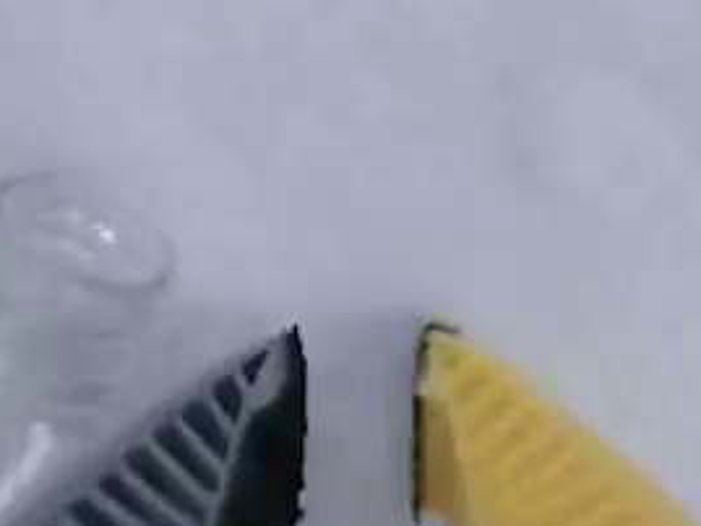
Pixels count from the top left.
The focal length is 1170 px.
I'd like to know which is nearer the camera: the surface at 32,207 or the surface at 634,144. The surface at 634,144.
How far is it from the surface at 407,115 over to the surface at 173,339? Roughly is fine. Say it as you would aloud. Four centimetres.
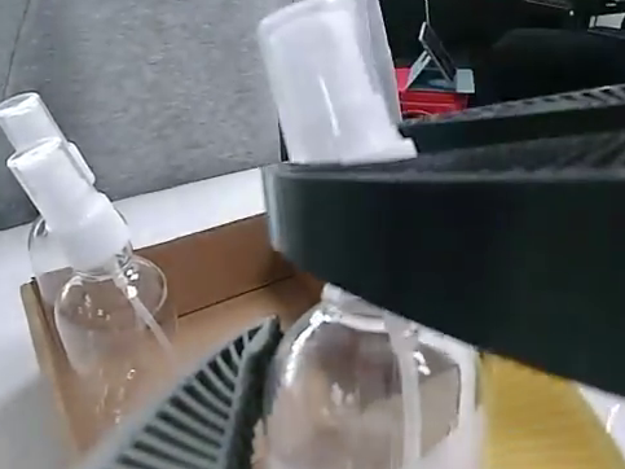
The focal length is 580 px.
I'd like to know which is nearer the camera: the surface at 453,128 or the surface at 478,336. The surface at 478,336.
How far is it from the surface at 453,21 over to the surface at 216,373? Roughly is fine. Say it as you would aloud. Two hundred twenty-four centimetres.
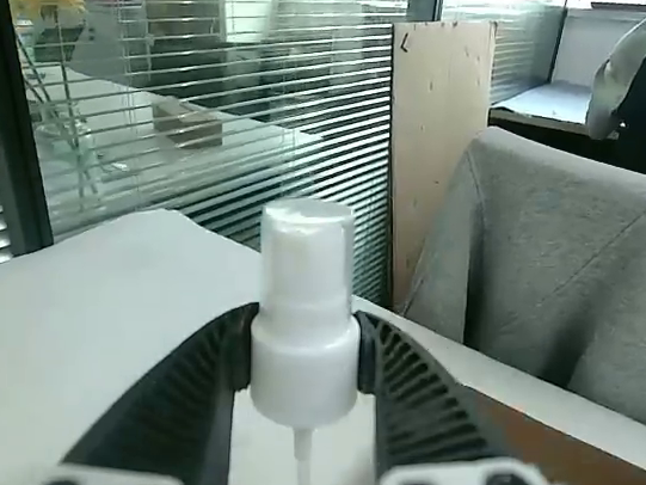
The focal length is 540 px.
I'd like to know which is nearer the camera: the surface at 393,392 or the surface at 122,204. The surface at 393,392.
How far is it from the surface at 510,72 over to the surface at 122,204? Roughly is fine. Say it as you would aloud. One hundred twenty-three centimetres.
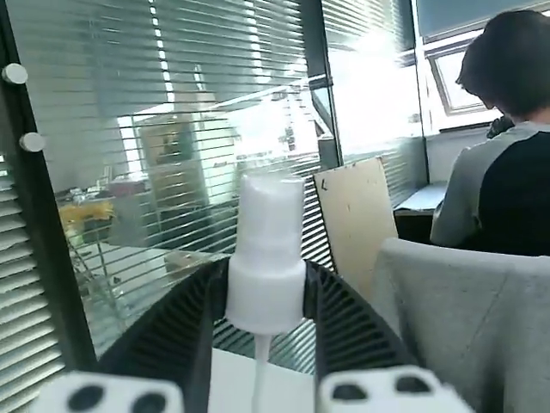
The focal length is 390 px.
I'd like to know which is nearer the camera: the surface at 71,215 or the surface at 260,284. The surface at 260,284.
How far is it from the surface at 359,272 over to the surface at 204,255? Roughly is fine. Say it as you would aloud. Fifty-six centimetres.
